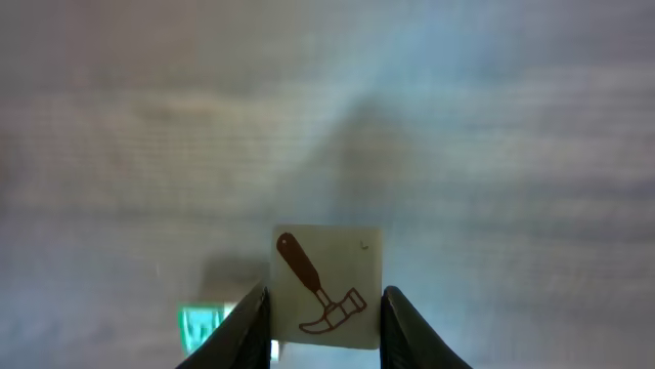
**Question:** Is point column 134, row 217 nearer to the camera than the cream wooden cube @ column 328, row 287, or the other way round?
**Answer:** The cream wooden cube @ column 328, row 287 sits closer.

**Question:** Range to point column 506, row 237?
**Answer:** The depth is 18.5 centimeters.

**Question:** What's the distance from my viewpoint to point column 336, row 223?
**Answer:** Close to 20.4 centimeters.

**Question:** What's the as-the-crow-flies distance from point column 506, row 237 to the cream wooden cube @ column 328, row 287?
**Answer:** That's roughly 13.8 centimeters.

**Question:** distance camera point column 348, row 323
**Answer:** It's roughly 9.0 centimeters from the lens.

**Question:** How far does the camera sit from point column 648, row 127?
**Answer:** Looks like 16.6 centimeters.

